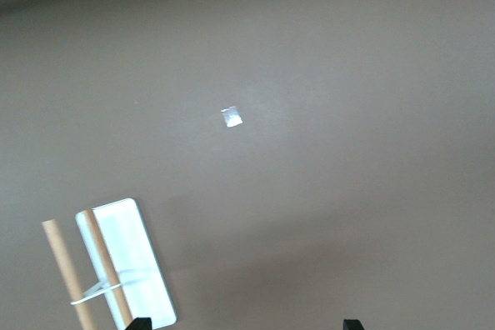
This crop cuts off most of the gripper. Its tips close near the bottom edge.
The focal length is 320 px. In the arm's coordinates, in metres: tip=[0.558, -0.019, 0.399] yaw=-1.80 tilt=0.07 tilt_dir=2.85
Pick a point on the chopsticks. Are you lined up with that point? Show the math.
Chopsticks: at (71, 283)
Where the gripper would land: (264, 203)
Gap right in the image ~ -0.265 m
Gap up in the image ~ -0.083 m
Image right, in the arm's axes = (cos(yaw), sin(yaw)) = (cos(-1.80), sin(-1.80)) = (-0.227, -0.974)
Image up, in the arm's axes = (-sin(yaw), cos(yaw)) = (0.974, -0.227)
Move = gap right * image right + gap up * image up = -0.265 * (-0.227, -0.974) + (-0.083) * (0.974, -0.227) = (-0.021, 0.277) m
Target = tip + move = (0.558, -0.019) + (-0.021, 0.277) = (0.537, 0.258) m
Distance to move = sqrt((-0.021)**2 + 0.277**2) = 0.278 m
Lined up (within 0.02 m)? 0.278 >= 0.02, so no
